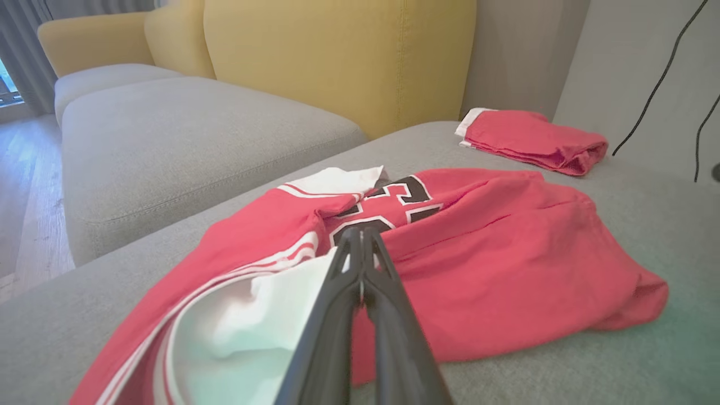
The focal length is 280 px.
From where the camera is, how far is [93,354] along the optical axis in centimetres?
14.6

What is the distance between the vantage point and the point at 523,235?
0.580 feet

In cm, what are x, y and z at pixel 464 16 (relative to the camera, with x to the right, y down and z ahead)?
(23.4, -44.5, 60.3)

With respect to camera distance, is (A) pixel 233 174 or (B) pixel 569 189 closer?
(B) pixel 569 189

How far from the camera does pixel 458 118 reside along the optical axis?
2.530 feet

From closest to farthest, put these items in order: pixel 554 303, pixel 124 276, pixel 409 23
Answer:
pixel 554 303 < pixel 124 276 < pixel 409 23

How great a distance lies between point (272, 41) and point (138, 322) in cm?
91.8

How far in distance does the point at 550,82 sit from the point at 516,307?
30.56 inches

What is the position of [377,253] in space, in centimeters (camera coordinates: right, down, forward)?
(0.6, 1.3, 9.2)

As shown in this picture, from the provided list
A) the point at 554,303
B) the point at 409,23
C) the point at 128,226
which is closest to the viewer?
the point at 554,303

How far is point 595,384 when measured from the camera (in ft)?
0.44

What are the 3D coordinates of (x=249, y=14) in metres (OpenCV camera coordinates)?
(-0.356, -0.643, 0.862)

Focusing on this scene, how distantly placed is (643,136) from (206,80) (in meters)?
1.43

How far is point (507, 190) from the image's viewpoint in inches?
7.57

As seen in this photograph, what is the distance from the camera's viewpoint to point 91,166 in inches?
17.09

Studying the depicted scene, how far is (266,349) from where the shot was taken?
0.11m

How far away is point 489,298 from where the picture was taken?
0.521 feet

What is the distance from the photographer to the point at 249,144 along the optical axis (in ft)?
1.58

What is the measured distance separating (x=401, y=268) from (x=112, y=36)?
2.61 m

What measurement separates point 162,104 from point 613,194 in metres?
0.91

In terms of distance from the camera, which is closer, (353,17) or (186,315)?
(186,315)

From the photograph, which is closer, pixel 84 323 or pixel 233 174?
pixel 84 323

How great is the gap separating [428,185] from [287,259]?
13.1 cm
